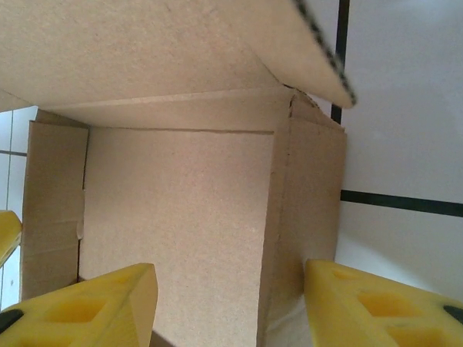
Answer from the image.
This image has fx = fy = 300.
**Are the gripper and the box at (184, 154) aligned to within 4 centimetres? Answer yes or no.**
yes

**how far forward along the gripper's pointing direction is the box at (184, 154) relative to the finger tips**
81 millimetres

